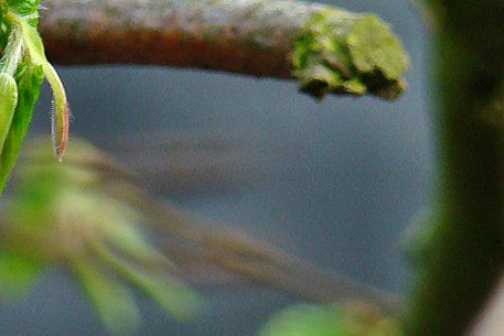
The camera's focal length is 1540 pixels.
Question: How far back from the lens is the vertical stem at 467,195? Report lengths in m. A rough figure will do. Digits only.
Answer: 0.28

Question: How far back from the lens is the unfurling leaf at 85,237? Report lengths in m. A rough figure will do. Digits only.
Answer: 0.31

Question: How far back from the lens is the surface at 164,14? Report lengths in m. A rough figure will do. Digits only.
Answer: 0.17

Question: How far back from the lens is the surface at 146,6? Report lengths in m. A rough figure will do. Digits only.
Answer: 0.17

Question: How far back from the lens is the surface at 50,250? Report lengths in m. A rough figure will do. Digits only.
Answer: 0.31

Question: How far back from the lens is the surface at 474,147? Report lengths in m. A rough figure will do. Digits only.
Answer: 0.27

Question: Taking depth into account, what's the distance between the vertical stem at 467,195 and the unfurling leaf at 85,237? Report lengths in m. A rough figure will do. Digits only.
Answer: 0.08

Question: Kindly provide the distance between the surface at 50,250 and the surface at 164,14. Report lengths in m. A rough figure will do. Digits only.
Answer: 0.14

